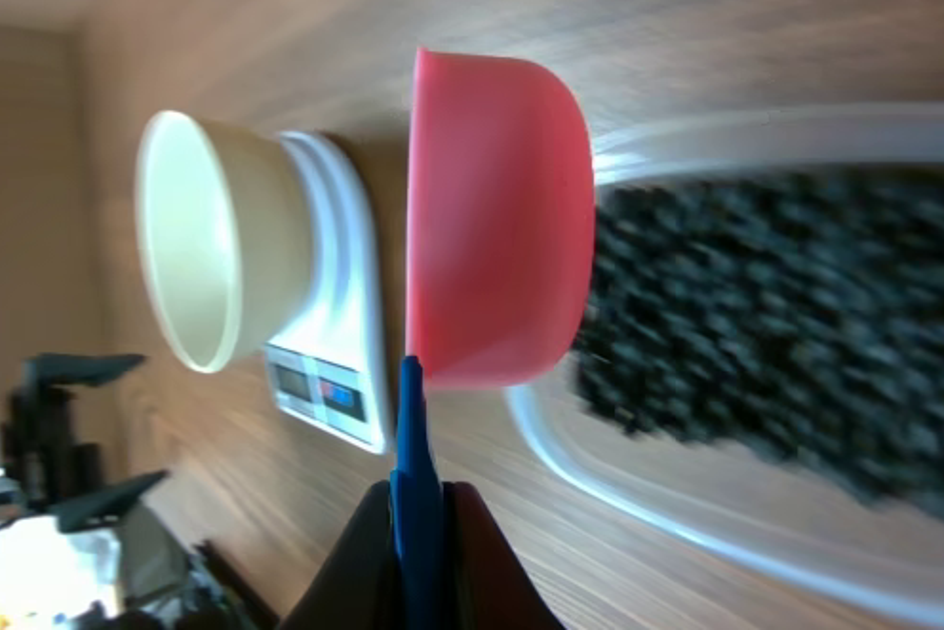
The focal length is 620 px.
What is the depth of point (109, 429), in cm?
110.1
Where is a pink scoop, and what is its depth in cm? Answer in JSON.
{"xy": [501, 157], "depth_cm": 11.5}
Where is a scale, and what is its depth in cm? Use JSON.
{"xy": [324, 354], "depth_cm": 43.6}
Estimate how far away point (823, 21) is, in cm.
19.7
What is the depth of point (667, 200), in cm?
19.3
